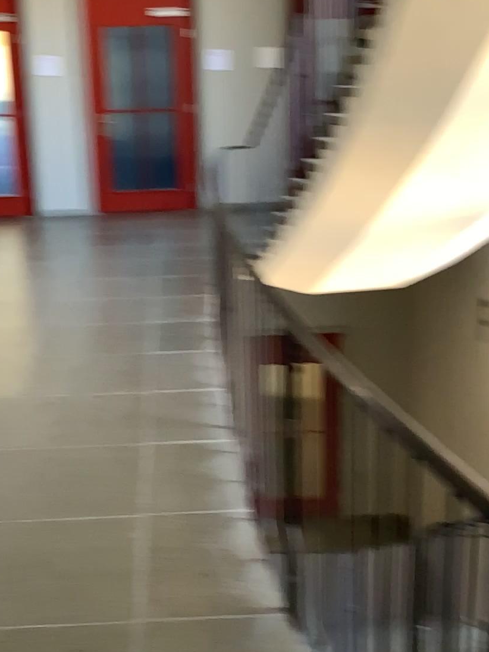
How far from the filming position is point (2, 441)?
4092 mm

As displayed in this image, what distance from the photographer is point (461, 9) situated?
3.83 m

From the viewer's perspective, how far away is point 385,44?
4.12 m

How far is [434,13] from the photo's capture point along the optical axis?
3.89 metres

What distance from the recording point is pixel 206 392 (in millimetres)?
4611

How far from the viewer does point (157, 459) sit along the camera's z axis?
3.91m

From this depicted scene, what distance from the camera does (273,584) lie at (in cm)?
300

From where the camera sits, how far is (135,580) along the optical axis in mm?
3004

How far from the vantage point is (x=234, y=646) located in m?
2.66
